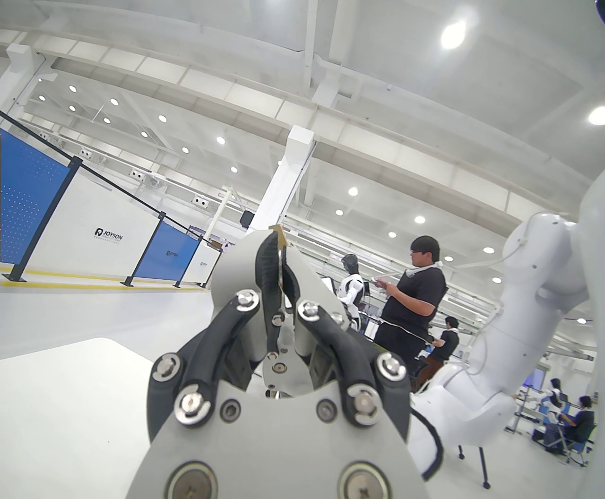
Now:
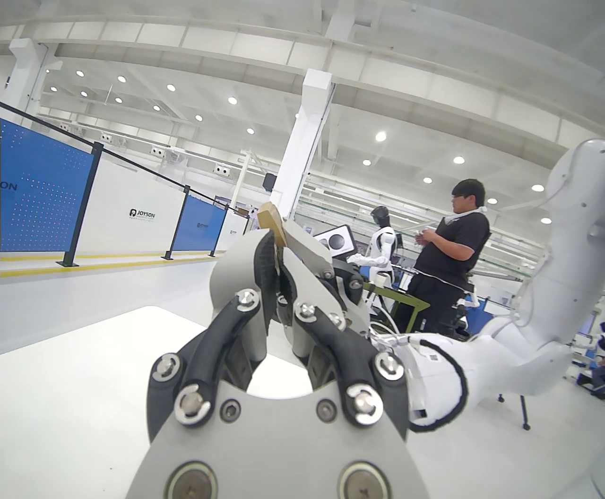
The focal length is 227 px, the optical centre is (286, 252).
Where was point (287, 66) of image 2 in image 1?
[275, 119]
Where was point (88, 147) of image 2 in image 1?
[65, 159]
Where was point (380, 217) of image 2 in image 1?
[350, 264]
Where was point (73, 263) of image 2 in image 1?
[20, 278]
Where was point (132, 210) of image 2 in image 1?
[98, 230]
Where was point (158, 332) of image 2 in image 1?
[108, 369]
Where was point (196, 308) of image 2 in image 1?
[150, 343]
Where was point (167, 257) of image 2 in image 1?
[127, 283]
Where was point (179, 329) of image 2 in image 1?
[132, 367]
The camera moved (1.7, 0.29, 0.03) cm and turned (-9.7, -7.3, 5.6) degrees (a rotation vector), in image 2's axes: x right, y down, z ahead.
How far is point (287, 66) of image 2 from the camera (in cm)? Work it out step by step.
Match in image 1: (275, 119)
Lens distortion: too large to triangulate
Depth by eye ≈ 611.5 cm
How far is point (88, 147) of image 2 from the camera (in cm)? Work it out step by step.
Match in image 1: (65, 159)
Lens distortion: too large to triangulate
Depth by eye ≈ 188.6 cm
